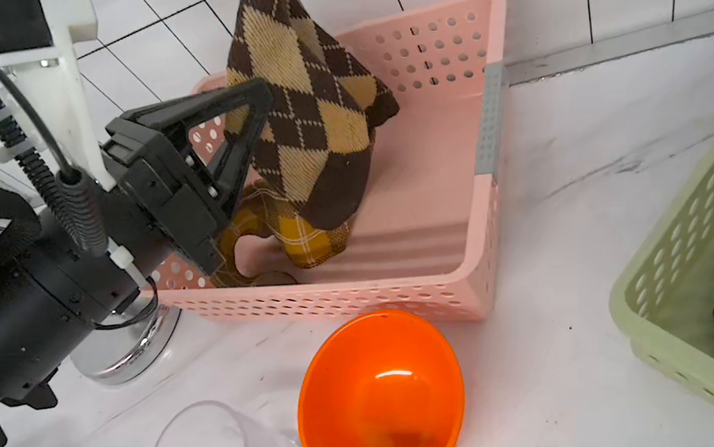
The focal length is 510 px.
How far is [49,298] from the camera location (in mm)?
246

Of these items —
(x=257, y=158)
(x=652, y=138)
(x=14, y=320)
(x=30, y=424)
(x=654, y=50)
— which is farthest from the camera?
(x=30, y=424)

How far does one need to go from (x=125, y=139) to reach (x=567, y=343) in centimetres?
28.2

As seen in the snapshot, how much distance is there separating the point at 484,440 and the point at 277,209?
0.223 meters

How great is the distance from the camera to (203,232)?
0.274m

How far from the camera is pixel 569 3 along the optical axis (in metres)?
0.418

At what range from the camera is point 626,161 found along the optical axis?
36.3 cm

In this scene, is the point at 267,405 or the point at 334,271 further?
the point at 334,271

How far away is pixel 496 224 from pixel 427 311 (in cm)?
7.2

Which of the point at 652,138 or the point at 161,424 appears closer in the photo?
the point at 652,138

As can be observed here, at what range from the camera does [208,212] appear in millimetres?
276

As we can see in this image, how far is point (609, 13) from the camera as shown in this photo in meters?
0.420

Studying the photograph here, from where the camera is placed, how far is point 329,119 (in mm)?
350

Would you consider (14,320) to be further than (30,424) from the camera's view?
No

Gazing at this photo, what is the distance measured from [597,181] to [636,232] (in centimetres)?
4.7

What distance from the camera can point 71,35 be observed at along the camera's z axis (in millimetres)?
242

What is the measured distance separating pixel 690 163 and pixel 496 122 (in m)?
0.135

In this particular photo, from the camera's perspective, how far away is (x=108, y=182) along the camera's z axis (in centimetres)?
25.4

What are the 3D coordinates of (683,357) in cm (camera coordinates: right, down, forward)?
(14.4, 5.5, 21.7)

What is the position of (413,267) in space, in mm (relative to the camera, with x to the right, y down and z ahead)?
(44, 34, 401)

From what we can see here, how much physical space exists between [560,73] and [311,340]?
0.282 meters

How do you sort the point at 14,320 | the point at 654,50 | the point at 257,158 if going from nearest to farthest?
the point at 14,320, the point at 257,158, the point at 654,50

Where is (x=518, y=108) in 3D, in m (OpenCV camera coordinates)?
(0.130, -0.083, 0.427)
